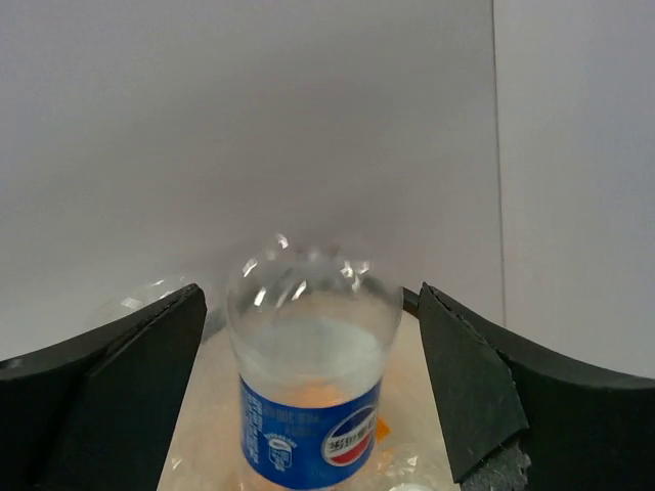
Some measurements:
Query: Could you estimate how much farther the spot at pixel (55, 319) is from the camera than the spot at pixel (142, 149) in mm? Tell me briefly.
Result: Around 46 mm, I think.
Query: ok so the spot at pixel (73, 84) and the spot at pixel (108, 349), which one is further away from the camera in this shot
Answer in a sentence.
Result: The spot at pixel (73, 84) is farther.
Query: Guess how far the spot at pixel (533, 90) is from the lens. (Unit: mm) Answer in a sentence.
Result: It's roughly 191 mm from the lens.
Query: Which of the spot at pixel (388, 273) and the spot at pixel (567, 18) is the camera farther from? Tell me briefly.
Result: Probably the spot at pixel (388, 273).
